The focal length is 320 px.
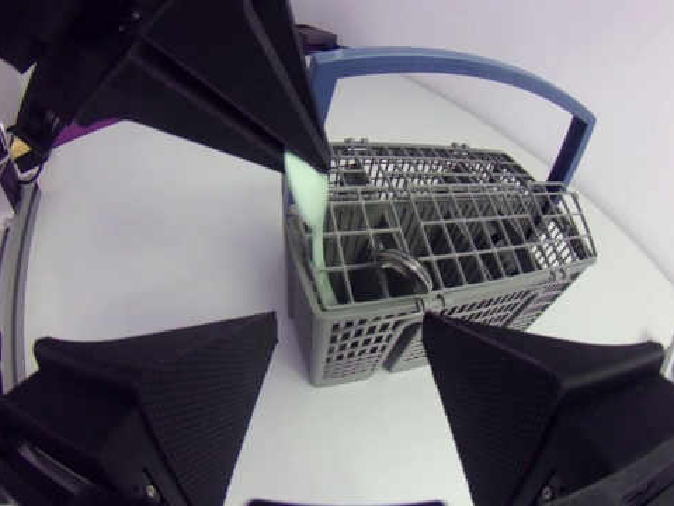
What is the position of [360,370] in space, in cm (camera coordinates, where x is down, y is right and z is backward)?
(8.4, 1.6, -21.6)

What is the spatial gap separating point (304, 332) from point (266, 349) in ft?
0.359

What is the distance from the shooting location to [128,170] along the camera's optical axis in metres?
0.380

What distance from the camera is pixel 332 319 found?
0.141 metres

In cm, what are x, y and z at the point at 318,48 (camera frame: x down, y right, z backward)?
(-65.7, -6.9, -87.9)

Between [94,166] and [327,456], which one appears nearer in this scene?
[327,456]

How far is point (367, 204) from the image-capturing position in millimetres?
176

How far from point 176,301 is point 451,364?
0.251 m

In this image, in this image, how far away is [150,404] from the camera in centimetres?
4.5

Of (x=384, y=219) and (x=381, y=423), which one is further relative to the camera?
(x=381, y=423)

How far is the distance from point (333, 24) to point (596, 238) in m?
1.061

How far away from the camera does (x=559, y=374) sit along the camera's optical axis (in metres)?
0.042

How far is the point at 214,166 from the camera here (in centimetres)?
40.2

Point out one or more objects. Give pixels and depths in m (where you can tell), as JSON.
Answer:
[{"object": "grey cutlery basket", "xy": [451, 246]}, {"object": "pale green utensil", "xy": [313, 224], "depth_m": 0.112}]

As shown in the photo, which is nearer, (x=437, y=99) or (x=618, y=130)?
(x=618, y=130)

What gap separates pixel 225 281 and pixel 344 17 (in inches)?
40.19

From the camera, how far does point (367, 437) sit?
20.7cm

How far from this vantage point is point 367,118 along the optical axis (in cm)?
55.3
